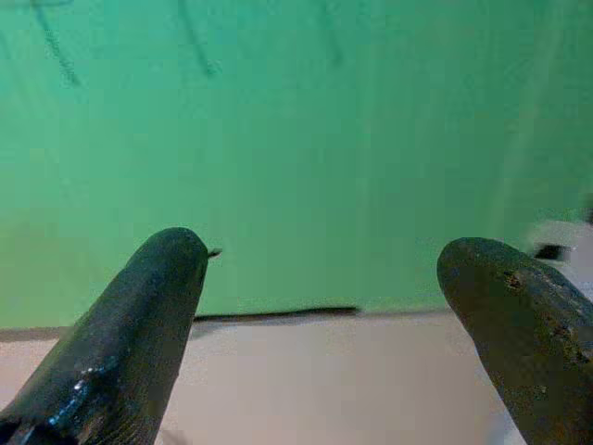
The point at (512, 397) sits 7.6 cm from the camera.
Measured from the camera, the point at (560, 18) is 26.4 cm away.
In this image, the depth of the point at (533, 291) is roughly 6.8 cm.
